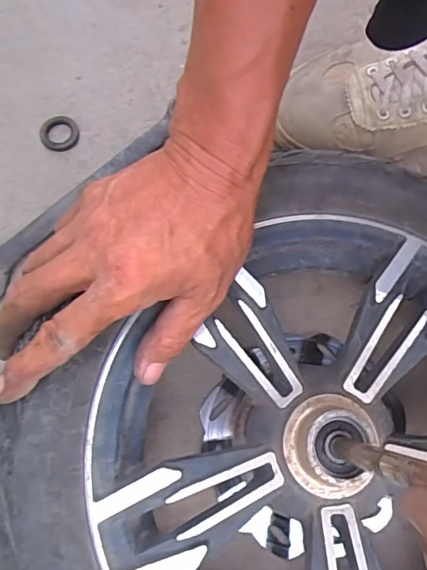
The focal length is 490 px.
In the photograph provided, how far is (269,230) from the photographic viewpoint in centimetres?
31.1

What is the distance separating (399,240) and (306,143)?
0.123 metres

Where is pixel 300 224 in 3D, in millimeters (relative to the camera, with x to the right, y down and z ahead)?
(56, -39, 314)

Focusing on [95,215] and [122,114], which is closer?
[95,215]

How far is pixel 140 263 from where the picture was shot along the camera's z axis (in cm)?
25.0

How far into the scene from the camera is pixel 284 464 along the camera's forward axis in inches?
11.50

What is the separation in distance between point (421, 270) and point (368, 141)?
0.122 m

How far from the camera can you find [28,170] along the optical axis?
1.323 feet

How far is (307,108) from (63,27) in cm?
23.7

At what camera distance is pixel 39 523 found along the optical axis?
0.257 m

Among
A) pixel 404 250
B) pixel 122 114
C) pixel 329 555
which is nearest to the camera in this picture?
pixel 329 555

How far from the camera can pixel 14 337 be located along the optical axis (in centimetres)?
29.0

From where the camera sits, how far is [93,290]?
25.4 centimetres

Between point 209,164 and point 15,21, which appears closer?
point 209,164

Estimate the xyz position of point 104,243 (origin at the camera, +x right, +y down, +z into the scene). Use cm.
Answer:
(-5.7, -2.2, 25.8)

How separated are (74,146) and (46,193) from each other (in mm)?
47

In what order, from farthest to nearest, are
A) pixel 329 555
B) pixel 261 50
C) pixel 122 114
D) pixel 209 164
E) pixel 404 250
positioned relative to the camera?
pixel 122 114, pixel 404 250, pixel 329 555, pixel 209 164, pixel 261 50

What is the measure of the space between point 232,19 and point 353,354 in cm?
20.4

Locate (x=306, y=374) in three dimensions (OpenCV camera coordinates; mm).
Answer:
(59, 57, 315)

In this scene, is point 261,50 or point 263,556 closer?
point 261,50

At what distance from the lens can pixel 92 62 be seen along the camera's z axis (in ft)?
1.418

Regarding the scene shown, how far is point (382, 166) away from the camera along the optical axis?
32.1cm

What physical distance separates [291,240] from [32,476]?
199 millimetres
